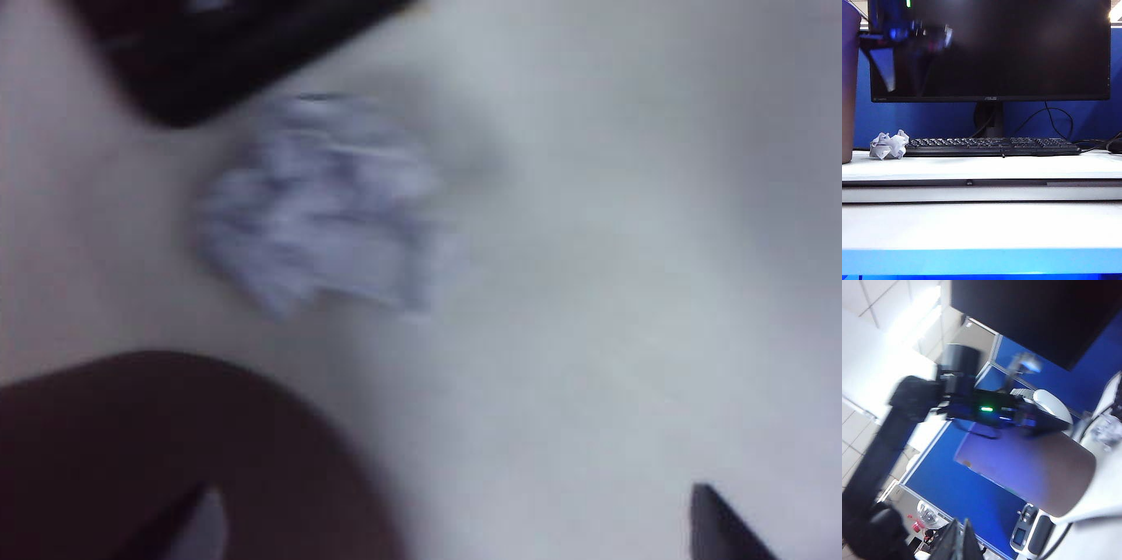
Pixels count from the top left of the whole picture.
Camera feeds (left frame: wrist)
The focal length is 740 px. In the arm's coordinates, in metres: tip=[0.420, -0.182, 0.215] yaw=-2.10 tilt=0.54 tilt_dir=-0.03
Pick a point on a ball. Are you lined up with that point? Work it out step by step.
Ball: pixel (322, 205)
Spot straight below the gripper: (602, 320)
Gap right in the picture ≈ -0.075 m
Gap up in the picture ≈ 0.030 m
Picture right, in the arm's axes = (cos(yaw), sin(yaw)) = (cos(-2.10), sin(-2.10)) = (-0.505, -0.863)
Picture up, in the arm's axes = (-sin(yaw), cos(yaw)) = (0.863, -0.505)
Move = gap right × picture right + gap up × picture up = -0.075 × (-0.505, -0.863) + 0.030 × (0.863, -0.505) = (0.064, 0.050) m
Goal = tip + move = (0.420, -0.182) + (0.064, 0.050) = (0.484, -0.132) m
Distance to move = √(0.064² + 0.050²) = 0.081 m
Lined up (within 0.02 m)? 0.081 ≥ 0.02, so no
